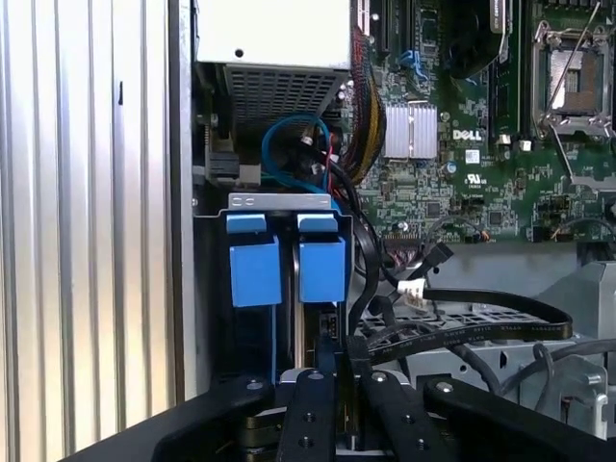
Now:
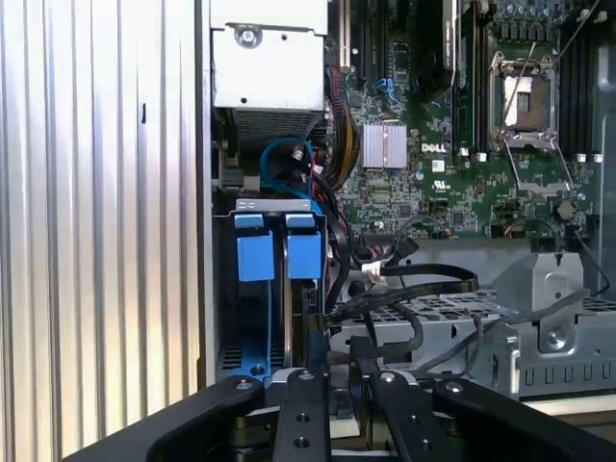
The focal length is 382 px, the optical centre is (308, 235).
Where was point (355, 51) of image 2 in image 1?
[376, 17]
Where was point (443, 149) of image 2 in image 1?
[478, 137]
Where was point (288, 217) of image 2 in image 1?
[300, 217]
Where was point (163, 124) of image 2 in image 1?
[143, 106]
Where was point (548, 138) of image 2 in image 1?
[601, 123]
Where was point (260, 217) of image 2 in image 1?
[262, 217]
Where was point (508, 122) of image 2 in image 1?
[554, 105]
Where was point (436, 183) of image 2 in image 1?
[470, 177]
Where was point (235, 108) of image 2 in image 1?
[227, 64]
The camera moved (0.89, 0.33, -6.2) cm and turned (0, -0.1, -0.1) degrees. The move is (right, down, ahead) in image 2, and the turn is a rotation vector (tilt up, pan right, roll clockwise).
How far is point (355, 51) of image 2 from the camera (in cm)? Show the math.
Match in image 1: (376, 17)
Lens distortion: small
Without the rotation = (376, 17) rotated by (0, 0.1, 0.1) degrees = (377, 17)
Parallax in y = 17 − 51 = -34 px
Pixels from centre = 17 − 235 = -218 px
Depth = (focal length × move down − pixels from centre × move ahead) ÷ parallax = (382 × 0.33 − (-218) × (-6.2)) ÷ (-34) = (126.06 − 1351.6) ÷ (-34) = -1225.54 ÷ (-34) = 36.0 cm
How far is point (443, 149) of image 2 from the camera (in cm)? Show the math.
Match in image 1: (478, 137)
Lens distortion: small
Without the rotation = (478, 137) rotated by (0, 0.1, 0.1) degrees = (479, 137)
Parallax in x = 479 − 443 = 36 px
Pixels from centre = 479 − 308 = 171 px
Depth = (focal length × move right − pixels from centre × move ahead) ÷ parallax = (382 × 0.89 − 171 × (-6.2)) ÷ 36 = (339.98 − (-1060.2)) ÷ 36 = 1400.18 ÷ 36 = 38.9 cm
